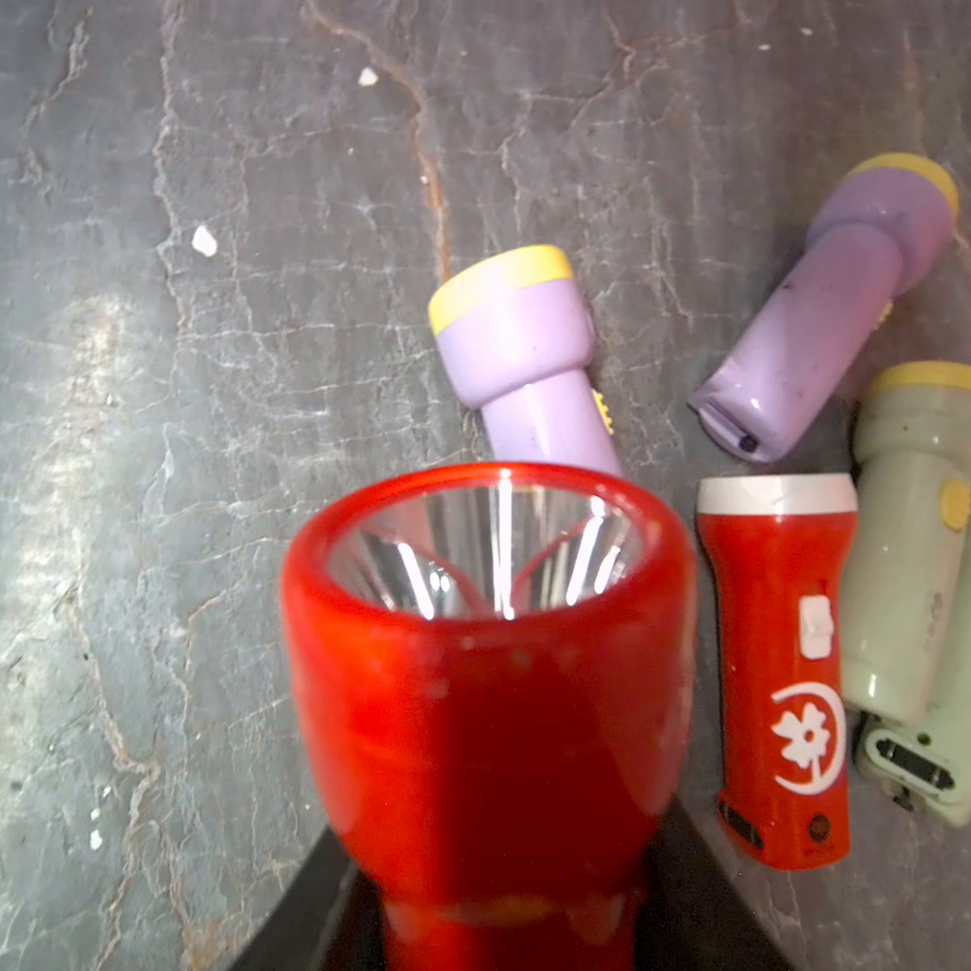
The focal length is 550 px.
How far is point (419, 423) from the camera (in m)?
0.181
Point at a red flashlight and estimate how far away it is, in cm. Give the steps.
Position in the image: (776, 523)
Opposite edges: (776, 476), (776, 868)
Apparent span = 868 - 476 = 392 px
True span ≈ 11.3 cm
Distance = focal length * true span / apparent span = 550 * 11.3 / 392 = 15.9 cm
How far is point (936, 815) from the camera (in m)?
0.184
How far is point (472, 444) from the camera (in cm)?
18.5
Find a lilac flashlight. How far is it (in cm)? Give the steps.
Position in the image: (884, 227)
Opposite edges: (718, 443), (933, 162)
Apparent span = sqrt((933 - 718)^2 + (443 - 162)^2) = 354 px
True span ≈ 12.7 cm
Distance = focal length * true span / apparent span = 550 * 12.7 / 354 = 19.7 cm
